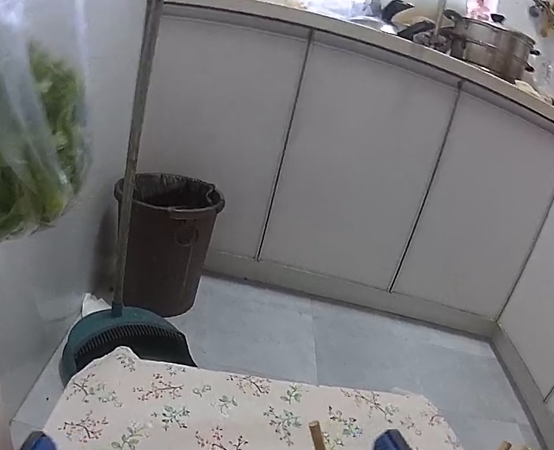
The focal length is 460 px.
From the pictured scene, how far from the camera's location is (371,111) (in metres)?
1.131

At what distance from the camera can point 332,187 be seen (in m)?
1.209

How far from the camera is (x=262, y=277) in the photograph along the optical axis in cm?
131.4

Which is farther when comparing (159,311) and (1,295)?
(159,311)

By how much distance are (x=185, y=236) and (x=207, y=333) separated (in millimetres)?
254

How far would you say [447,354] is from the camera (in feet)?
4.122

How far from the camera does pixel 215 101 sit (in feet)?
3.690

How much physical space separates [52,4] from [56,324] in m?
0.832

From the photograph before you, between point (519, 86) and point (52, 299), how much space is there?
1301mm

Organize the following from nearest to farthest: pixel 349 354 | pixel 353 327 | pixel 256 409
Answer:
pixel 256 409 < pixel 349 354 < pixel 353 327

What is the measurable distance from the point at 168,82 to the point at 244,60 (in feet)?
0.652

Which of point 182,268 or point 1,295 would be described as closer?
point 1,295

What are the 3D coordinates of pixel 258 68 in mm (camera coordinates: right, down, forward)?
(-36, -393, 1094)

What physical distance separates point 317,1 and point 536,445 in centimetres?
125.9

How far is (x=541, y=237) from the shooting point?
1227mm

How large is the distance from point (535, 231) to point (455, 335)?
16.80 inches

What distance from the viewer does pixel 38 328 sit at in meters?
0.762

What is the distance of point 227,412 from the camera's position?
48.4cm

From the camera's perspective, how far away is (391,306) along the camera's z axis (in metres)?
1.352

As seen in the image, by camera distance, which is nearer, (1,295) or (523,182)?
(1,295)

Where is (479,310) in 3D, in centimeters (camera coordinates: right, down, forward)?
(65.6, 24.4, 134.9)

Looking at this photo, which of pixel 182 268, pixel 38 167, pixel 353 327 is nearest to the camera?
pixel 38 167

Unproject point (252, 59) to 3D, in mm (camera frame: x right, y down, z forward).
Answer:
(-49, -416, 1085)
